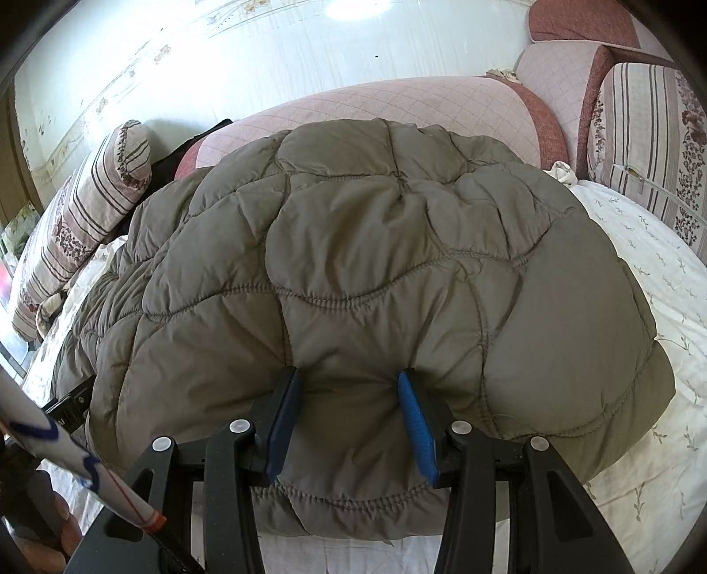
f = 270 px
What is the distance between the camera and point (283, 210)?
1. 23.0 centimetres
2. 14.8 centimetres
2

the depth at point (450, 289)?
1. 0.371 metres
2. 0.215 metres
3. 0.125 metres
3

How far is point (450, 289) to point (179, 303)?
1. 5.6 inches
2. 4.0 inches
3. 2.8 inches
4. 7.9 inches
1

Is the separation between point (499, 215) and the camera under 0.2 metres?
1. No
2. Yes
2

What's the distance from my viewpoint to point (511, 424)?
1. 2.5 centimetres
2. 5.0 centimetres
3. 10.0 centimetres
3

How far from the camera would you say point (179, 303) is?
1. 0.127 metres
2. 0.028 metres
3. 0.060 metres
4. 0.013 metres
1

